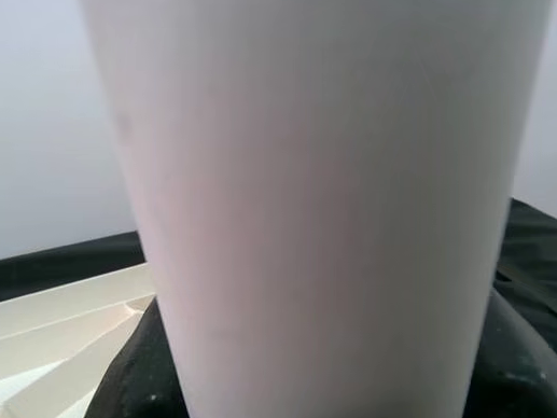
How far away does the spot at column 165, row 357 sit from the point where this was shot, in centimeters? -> 6.2 centimeters from the camera.
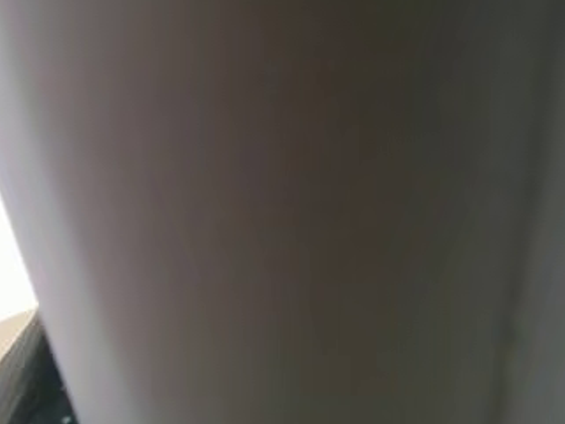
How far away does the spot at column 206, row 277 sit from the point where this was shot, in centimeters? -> 5.4 centimeters from the camera.
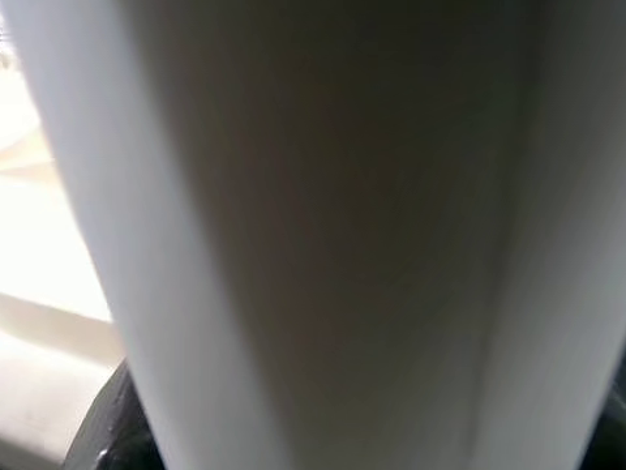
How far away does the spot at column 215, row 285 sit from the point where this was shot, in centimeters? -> 5.2 centimeters from the camera.
